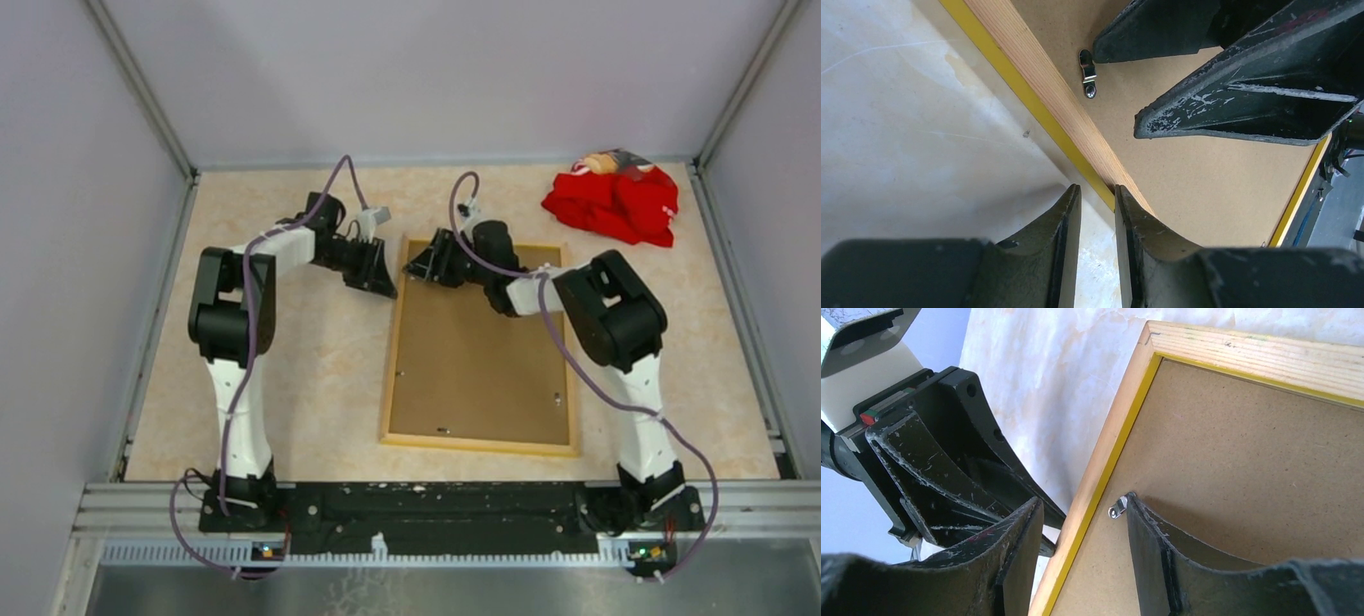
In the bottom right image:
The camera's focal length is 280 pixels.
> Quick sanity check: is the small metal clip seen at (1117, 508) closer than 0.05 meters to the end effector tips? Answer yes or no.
Yes
